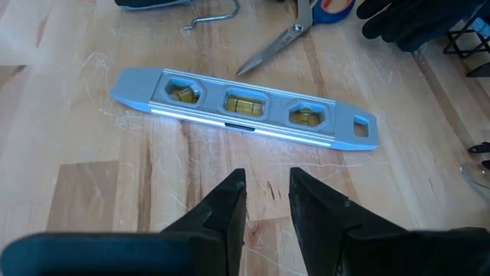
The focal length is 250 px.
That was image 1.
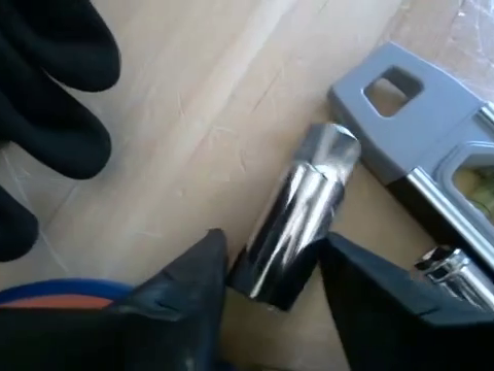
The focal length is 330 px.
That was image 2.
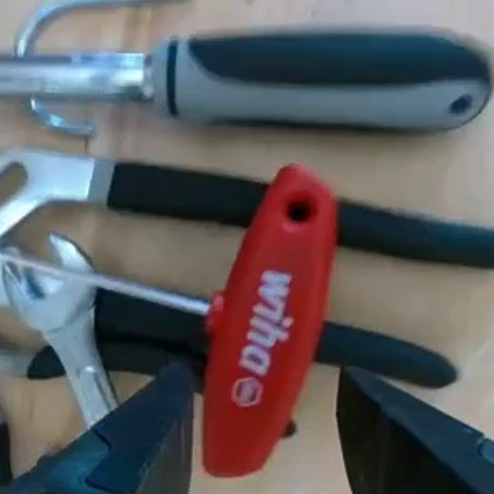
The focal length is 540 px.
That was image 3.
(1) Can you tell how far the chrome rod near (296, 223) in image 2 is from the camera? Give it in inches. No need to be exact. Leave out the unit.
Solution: 4
